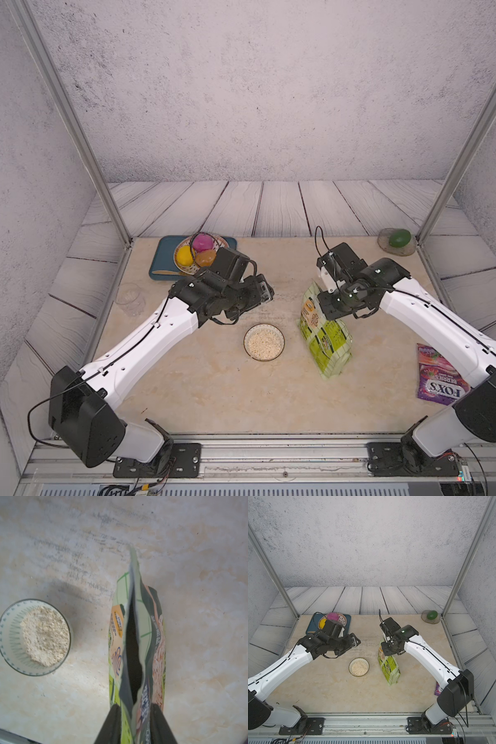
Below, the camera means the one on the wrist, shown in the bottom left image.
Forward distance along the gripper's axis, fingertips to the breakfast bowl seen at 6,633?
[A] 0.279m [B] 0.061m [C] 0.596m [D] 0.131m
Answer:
[D]
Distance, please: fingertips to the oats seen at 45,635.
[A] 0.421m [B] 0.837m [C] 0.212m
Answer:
[C]
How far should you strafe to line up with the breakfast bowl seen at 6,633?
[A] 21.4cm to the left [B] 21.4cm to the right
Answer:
[A]
